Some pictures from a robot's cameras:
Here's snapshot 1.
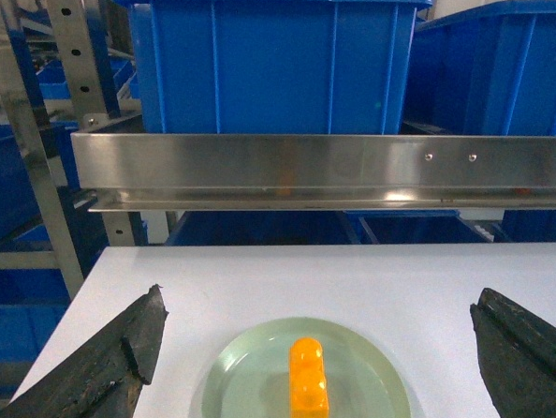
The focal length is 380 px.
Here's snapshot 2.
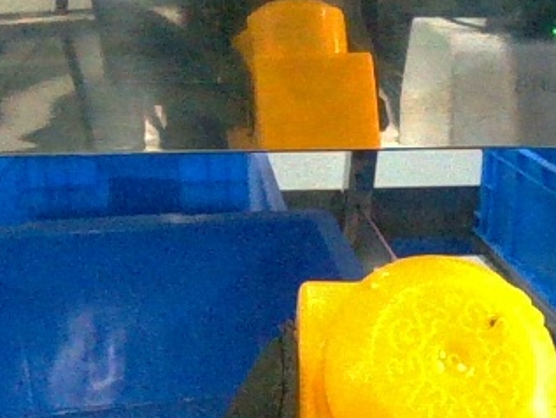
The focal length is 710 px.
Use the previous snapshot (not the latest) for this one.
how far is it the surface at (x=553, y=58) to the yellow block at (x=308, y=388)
About 0.47 m apart.
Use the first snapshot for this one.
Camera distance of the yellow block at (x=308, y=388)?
Close to 0.29 m.
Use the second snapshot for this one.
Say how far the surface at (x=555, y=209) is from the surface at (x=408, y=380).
0.81 m
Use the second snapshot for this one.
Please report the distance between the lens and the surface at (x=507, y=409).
Around 0.07 m.
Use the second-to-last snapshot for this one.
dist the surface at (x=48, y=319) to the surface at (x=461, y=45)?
Roughly 1.02 m.
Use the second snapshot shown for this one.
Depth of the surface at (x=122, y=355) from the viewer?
Roughly 0.60 m.
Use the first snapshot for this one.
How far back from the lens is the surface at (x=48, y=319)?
Roughly 0.89 m from the viewpoint.
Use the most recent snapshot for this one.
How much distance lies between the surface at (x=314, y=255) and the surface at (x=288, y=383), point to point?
roughly 0.48 m
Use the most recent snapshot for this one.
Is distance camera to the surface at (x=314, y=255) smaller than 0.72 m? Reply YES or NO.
YES.
